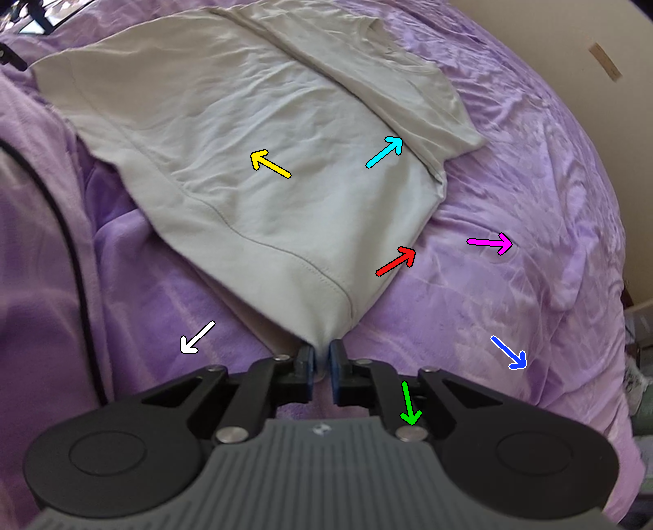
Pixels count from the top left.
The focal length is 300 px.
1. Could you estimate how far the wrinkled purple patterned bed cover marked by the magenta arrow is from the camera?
The wrinkled purple patterned bed cover marked by the magenta arrow has a depth from the camera of 30.3 centimeters.
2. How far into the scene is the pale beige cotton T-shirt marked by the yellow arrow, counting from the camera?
From the lens, the pale beige cotton T-shirt marked by the yellow arrow is about 29.0 centimeters away.
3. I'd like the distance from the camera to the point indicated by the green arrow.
The camera is separated from the point indicated by the green arrow by 6.0 centimeters.
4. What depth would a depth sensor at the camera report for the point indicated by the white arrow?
The distance between the camera and the point indicated by the white arrow comes out to 14.7 centimeters.
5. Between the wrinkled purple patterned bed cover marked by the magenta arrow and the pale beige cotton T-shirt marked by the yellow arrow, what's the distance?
The segment joining the wrinkled purple patterned bed cover marked by the magenta arrow and the pale beige cotton T-shirt marked by the yellow arrow has a length of 29.8 centimeters.
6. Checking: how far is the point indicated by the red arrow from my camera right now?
From the viewpoint of this photo, the point indicated by the red arrow is 26.0 centimeters away.
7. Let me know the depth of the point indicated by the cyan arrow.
From the lens, the point indicated by the cyan arrow is about 38.2 centimeters away.
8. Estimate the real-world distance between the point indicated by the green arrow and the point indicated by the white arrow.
Straight-line distance, the point indicated by the green arrow to the point indicated by the white arrow: 12.7 centimeters.
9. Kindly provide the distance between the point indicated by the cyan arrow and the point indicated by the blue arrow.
The segment joining the point indicated by the cyan arrow and the point indicated by the blue arrow has a length of 32.1 centimeters.
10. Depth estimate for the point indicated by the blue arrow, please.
The estimated depth of the point indicated by the blue arrow from the camera is 25.4 centimeters.
